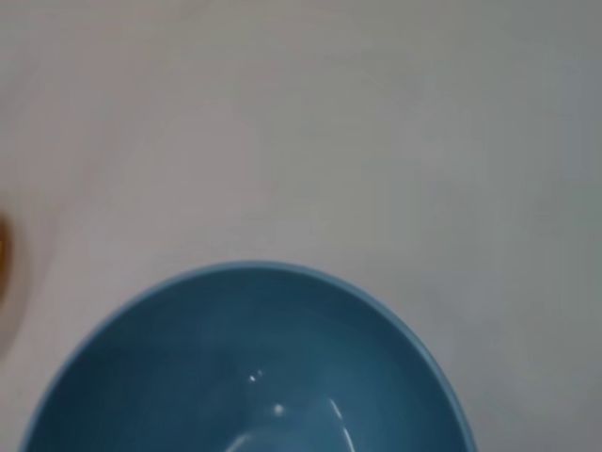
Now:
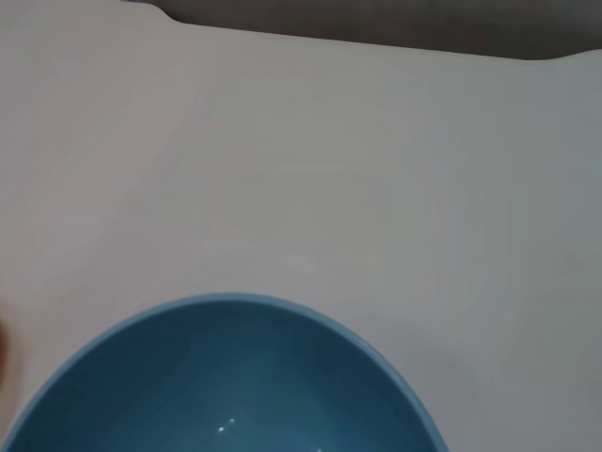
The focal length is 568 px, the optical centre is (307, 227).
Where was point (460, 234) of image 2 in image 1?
[510, 116]
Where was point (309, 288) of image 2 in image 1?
[341, 179]
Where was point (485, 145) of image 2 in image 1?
[541, 15]
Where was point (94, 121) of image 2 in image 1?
out of view
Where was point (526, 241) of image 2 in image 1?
[585, 124]
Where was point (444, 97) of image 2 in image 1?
out of view
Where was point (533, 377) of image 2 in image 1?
[588, 271]
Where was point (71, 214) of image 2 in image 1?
[76, 98]
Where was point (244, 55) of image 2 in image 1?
out of view
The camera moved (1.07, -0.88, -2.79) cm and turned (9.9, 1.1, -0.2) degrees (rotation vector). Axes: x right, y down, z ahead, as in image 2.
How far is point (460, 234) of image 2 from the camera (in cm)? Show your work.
Same point in image 1: (510, 116)
Lens distortion: small
With the camera's turn undone = (510, 116) rotated by (-9.9, -1.1, 0.2) degrees = (494, 217)
Parallax in x = 494 - 460 = 34 px
Pixels from centre = 494 - 307 = 187 px
Depth = (focal length * move right - pixels from centre * move ahead) / parallax = (568 * 1.07 - 187 * (-2.79)) / 34 = (607.76 - (-521.73)) / 34 = 1129.49 / 34 = 33.2 cm
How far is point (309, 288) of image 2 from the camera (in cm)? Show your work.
Same point in image 1: (341, 179)
Lens distortion: small
With the camera's turn undone = (341, 179) rotated by (-9.9, -1.1, 0.2) degrees = (330, 277)
Parallax in x = 330 - 309 = 21 px
Pixels from centre = 330 - 307 = 23 px
Depth = (focal length * move right - pixels from centre * move ahead) / parallax = (568 * 1.07 - 23 * (-2.79)) / 21 = (607.76 - (-64.17)) / 21 = 671.93 / 21 = 32.0 cm
